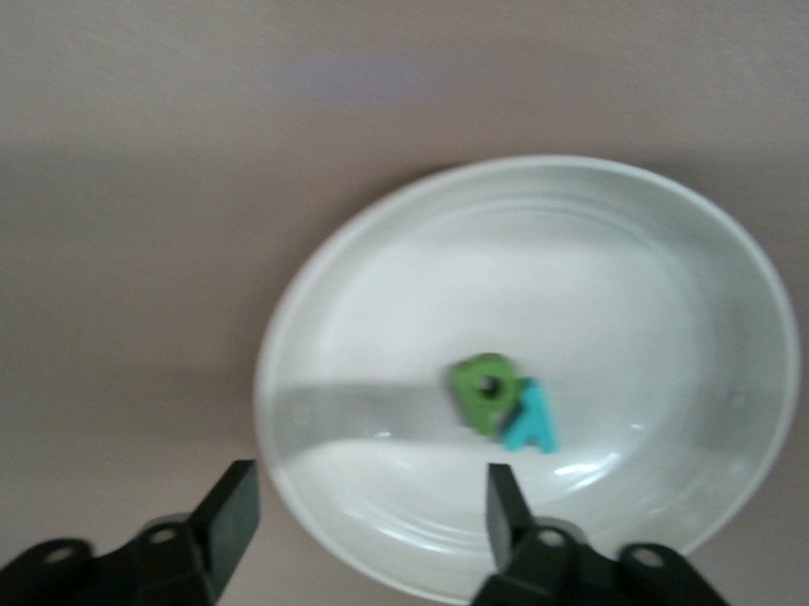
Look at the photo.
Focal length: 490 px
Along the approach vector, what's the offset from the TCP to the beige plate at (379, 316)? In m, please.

That'd be 0.029 meters.

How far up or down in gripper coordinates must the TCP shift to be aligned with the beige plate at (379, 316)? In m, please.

It's 0.052 meters up in the gripper's frame.

